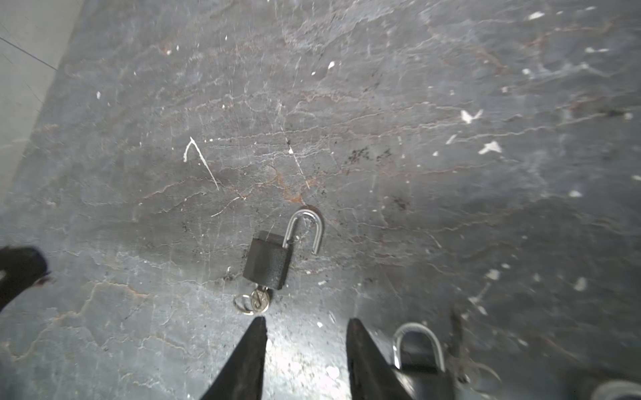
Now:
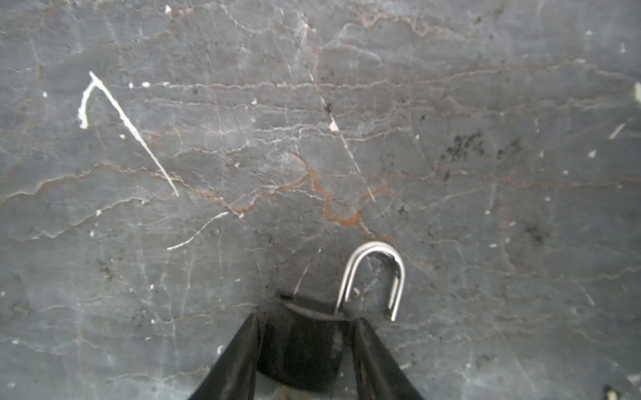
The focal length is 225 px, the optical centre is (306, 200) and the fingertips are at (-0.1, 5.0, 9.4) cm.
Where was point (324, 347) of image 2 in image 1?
[272, 261]
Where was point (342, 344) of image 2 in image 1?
[283, 262]
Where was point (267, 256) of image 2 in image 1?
[254, 219]
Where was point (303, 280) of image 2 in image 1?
[271, 231]
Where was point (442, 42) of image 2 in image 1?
[347, 103]
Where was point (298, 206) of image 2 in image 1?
[271, 192]
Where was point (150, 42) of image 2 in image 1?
[214, 121]
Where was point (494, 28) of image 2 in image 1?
[374, 92]
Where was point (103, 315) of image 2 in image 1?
[181, 249]
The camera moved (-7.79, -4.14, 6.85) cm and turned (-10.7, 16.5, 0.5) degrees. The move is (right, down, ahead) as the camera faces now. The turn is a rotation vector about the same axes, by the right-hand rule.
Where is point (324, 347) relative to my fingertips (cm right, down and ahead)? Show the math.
In image 1: (272, 261)
Lens distortion: small
With the camera's turn undone = (272, 261) rotated by (10.7, -16.5, -0.5) degrees = (203, 221)
Parallax in y = 221 - 347 = -126 px
Pixels from centre = 221 - 200 = 21 px
Depth = (focal length · move down - pixels from centre · move ahead) / parallax = (225 · (-4.14) - 21 · 6.85) / (-126) = (-931.5 - 143.85) / (-126) = -1075.35 / (-126) = 8.5 cm
Right of the camera ≈ 0.7 cm
Down from the camera ≈ 5.3 cm
Offset = (right, down, depth) - fingertips = (0.7, 5.3, 8.5) - (-0.1, 5.0, 9.4) = (0.8, 0.3, -0.9) cm
Between the fingers? yes
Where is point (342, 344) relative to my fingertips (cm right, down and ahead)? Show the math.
In image 1: (283, 262)
Lens distortion: small
With the camera's turn undone = (283, 262) rotated by (10.7, -16.5, -0.5) degrees = (216, 222)
Parallax in x = 216 - 342 = -126 px
Pixels from centre = 216 - 306 = -90 px
Depth = (focal length · move right - pixels from centre · move ahead) / parallax = (225 · (-7.79) - (-90) · 6.85) / (-126) = (-1752.75 - (-616.5)) / (-126) = -1136.25 / (-126) = 9.0 cm
Right of the camera ≈ 1.4 cm
Down from the camera ≈ 5.4 cm
Offset = (right, down, depth) - fingertips = (1.4, 5.4, 9.0) - (-0.1, 5.0, 9.4) = (1.5, 0.4, -0.4) cm
Between the fingers? yes
